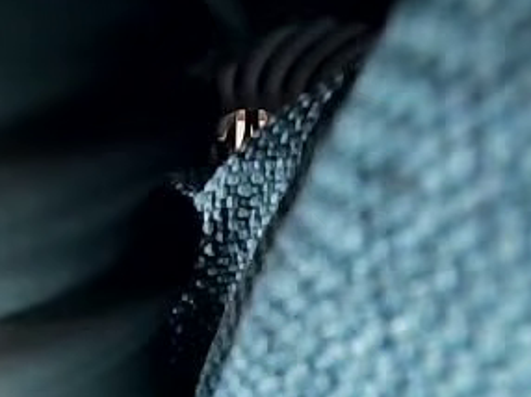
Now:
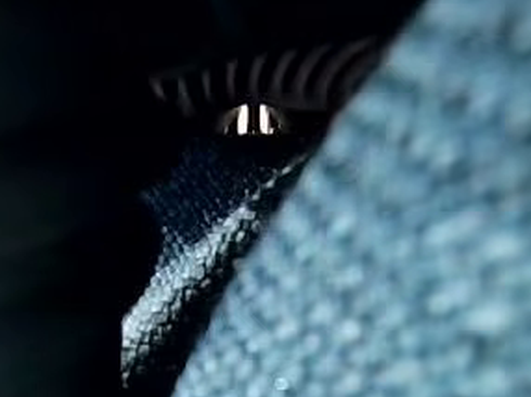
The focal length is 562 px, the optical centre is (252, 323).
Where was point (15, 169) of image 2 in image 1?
on the gripper
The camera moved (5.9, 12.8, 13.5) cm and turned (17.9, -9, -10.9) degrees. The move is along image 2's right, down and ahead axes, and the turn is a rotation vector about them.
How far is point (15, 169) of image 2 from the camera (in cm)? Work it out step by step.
Same point in image 1: it moves with the camera, so can't triangulate
Depth ~ 4.1 cm
